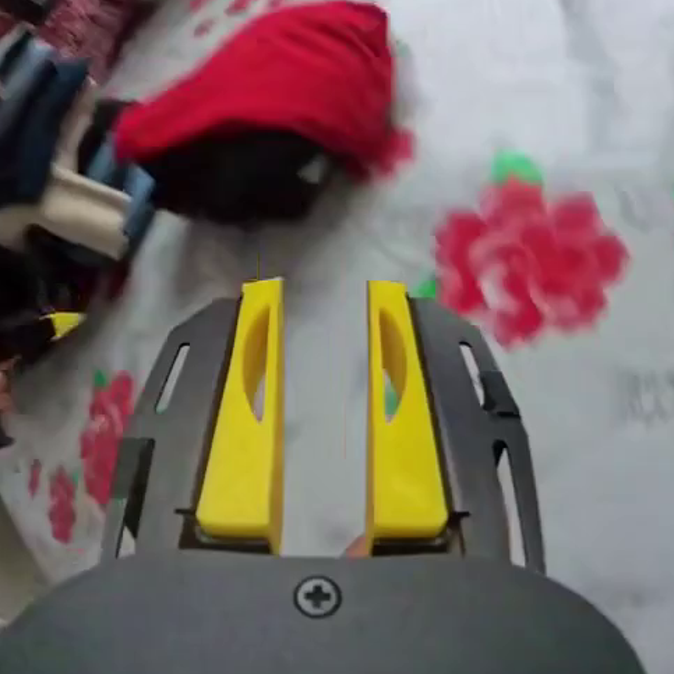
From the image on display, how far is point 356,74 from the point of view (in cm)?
30.2

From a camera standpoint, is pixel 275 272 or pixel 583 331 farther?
pixel 275 272

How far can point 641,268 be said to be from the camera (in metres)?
0.232

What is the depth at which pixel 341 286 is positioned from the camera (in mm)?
369

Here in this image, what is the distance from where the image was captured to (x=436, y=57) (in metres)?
0.378

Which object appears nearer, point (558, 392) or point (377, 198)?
point (558, 392)

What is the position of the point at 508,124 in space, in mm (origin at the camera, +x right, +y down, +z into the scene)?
(165, -192, 313)

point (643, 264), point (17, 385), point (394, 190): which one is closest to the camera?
point (643, 264)

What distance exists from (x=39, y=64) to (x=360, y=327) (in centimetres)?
60.8

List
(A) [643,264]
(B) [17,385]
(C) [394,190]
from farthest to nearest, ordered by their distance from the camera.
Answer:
(B) [17,385] > (C) [394,190] > (A) [643,264]

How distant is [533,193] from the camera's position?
28.8 cm

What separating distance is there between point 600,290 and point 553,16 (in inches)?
12.88

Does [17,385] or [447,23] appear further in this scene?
[17,385]

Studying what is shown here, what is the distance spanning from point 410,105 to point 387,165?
3.29 inches

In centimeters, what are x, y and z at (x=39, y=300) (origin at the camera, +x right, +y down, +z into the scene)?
(-65.3, -6.5, 70.5)

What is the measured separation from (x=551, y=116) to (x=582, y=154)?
5.2 centimetres

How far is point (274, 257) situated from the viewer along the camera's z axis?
0.428 m

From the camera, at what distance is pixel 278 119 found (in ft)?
0.938

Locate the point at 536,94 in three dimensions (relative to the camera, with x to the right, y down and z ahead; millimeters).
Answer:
(197, -223, 302)

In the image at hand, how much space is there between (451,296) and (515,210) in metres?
0.090

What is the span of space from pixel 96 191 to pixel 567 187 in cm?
60.9

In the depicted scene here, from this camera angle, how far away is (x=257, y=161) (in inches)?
13.03

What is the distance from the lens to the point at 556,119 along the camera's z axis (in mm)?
288
